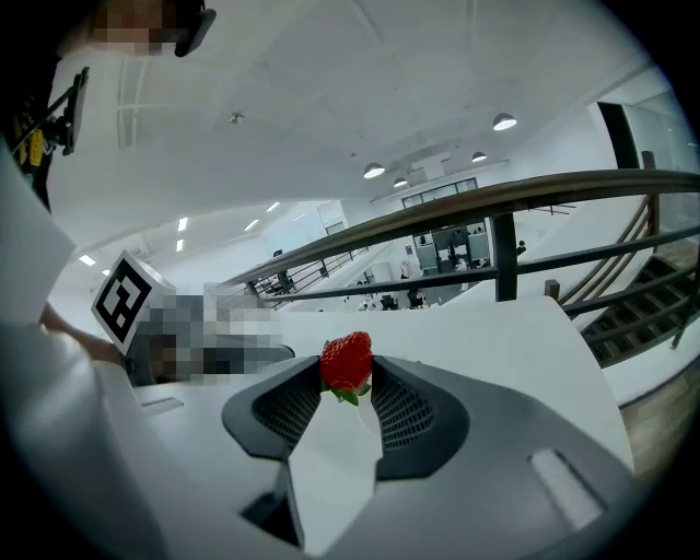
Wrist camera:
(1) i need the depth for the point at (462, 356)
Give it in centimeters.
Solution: The distance between the camera and the point at (462, 356) comes out to 24 cm.
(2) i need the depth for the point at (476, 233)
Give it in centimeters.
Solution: The distance between the camera and the point at (476, 233) comes out to 518 cm.
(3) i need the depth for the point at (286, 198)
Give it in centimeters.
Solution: The distance between the camera and the point at (286, 198) comes out to 318 cm.
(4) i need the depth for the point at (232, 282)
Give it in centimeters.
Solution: The distance between the camera and the point at (232, 282) comes out to 125 cm.
